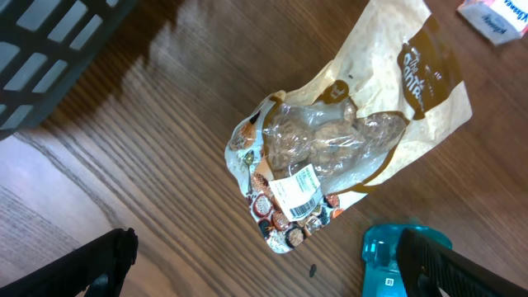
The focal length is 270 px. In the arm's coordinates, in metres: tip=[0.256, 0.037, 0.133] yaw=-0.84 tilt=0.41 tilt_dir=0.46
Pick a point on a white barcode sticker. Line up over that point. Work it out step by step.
White barcode sticker: pixel (295, 189)
Where the gripper would land: (246, 182)
Gap right in the image ≈ 0.039 m
Gap up in the image ≈ -0.006 m
Image right, in the arm's axes = (cos(yaw), sin(yaw)) = (cos(-0.84), sin(-0.84)) = (0.667, -0.745)
Image up, in the arm's axes = (-sin(yaw), cos(yaw)) = (0.745, 0.667)
Move = gap right · image right + gap up · image up = 0.039 · (0.667, -0.745) + (-0.006) · (0.745, 0.667) = (0.022, -0.033) m
Goal = tip + move = (0.256, 0.037) + (0.022, -0.033) = (0.278, 0.004) m
Distance to move = √(0.022² + (-0.033)²) = 0.040 m
Lined up to begin with (within 0.02 m)? 0.040 ≥ 0.02, so no
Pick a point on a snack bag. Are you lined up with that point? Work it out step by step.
Snack bag: pixel (331, 135)
Where the gripper would land: (246, 182)
Gap right in the image ≈ 0.065 m
Gap up in the image ≈ 0.038 m
Image right, in the arm's axes = (cos(yaw), sin(yaw)) = (cos(-0.84), sin(-0.84)) = (0.667, -0.745)
Image up, in the arm's axes = (-sin(yaw), cos(yaw)) = (0.745, 0.667)
Move = gap right · image right + gap up · image up = 0.065 · (0.667, -0.745) + 0.038 · (0.745, 0.667) = (0.072, -0.023) m
Goal = tip + move = (0.256, 0.037) + (0.072, -0.023) = (0.328, 0.014) m
Distance to move = √(0.072² + (-0.023)²) = 0.076 m
Lined up (within 0.02 m)? 0.076 ≥ 0.02, so no
